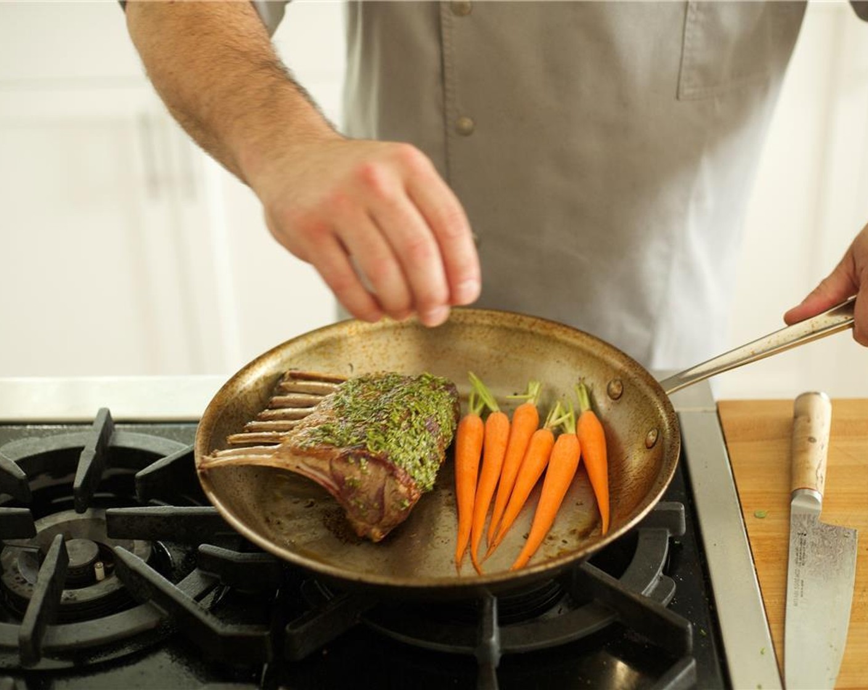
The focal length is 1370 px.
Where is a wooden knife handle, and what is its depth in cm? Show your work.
Location: (810, 440)
Endpoints: (807, 488), (814, 392)
Apparent size = sqrt((814 - 807)^2 + (488 - 392)^2) = 96 px
True size: about 6.1 cm
Distance = focal length * true size / apparent size = 1370 * 6.1 / 96 = 87.1 cm
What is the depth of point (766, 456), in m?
0.884
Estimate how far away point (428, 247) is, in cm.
72.2
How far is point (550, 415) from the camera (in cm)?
90.2
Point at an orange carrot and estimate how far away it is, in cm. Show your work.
Location: (489, 464)
Endpoints: (476, 571), (483, 384)
Apparent size = sqrt((483 - 476)^2 + (571 - 384)^2) = 187 px
True size: about 12.0 cm
Distance = focal length * true size / apparent size = 1370 * 12.0 / 187 = 87.9 cm
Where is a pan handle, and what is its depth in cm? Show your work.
Location: (767, 345)
Endpoints: (663, 388), (854, 308)
Apparent size = sqrt((854 - 663)^2 + (388 - 308)^2) = 207 px
True size: about 12.9 cm
Distance = focal length * true size / apparent size = 1370 * 12.9 / 207 = 85.4 cm
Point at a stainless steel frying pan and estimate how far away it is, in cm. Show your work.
Location: (435, 518)
Endpoints: (206, 492), (851, 320)
Apparent size = sqrt((851 - 206)^2 + (492 - 320)^2) = 668 px
True size: about 41.0 cm
Distance = focal length * true size / apparent size = 1370 * 41.0 / 668 = 84.1 cm
